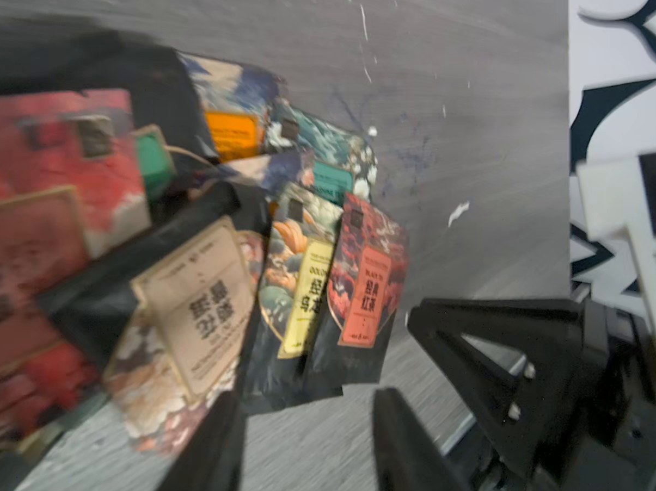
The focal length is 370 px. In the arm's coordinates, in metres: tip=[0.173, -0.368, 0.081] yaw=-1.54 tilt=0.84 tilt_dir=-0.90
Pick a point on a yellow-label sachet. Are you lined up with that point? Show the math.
Yellow-label sachet: at (305, 293)
Where the gripper would land, going straight down: (218, 362)
Gap right in the image ≈ 0.045 m
Gap up in the image ≈ 0.016 m
Image right, in the arm's axes = (cos(yaw), sin(yaw)) = (cos(-1.54), sin(-1.54)) = (0.031, -1.000)
Image up, in the arm's axes = (-sin(yaw), cos(yaw)) = (1.000, 0.031)
Move = gap right × image right + gap up × image up = 0.045 × (0.031, -1.000) + 0.016 × (1.000, 0.031) = (0.017, -0.045) m
New position = tip + move = (0.173, -0.368) + (0.017, -0.045) = (0.190, -0.413) m
Distance to move = √(0.017² + (-0.045)²) = 0.048 m
Lined up (within 0.02 m)? 0.048 ≥ 0.02, so no
